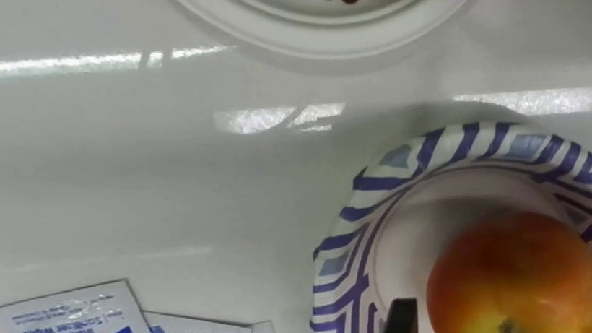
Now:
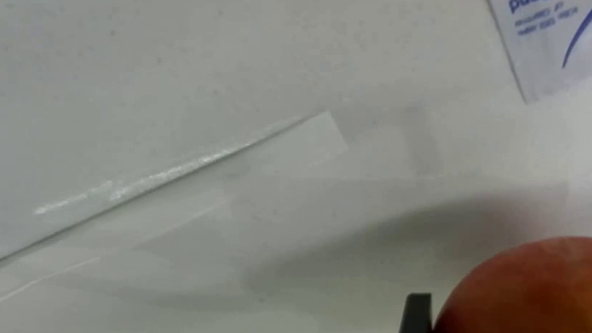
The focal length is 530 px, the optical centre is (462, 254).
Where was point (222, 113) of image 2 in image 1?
out of view
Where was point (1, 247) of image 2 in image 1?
out of view
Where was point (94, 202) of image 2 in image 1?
out of view
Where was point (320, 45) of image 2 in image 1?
out of view
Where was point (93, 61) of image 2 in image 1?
out of view
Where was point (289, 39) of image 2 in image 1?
out of view
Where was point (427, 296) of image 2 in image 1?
on the gripper
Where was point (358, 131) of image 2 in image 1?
out of view
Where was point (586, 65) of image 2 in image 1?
out of view
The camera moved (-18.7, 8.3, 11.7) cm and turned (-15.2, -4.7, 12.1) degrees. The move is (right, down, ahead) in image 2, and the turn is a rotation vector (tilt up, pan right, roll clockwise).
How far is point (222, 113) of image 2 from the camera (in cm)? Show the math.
Match in image 1: out of view, so can't triangulate
Estimated depth ≈ 15.4 cm
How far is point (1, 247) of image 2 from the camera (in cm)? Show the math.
Match in image 1: out of view, so can't triangulate
Estimated depth ≈ 16.5 cm
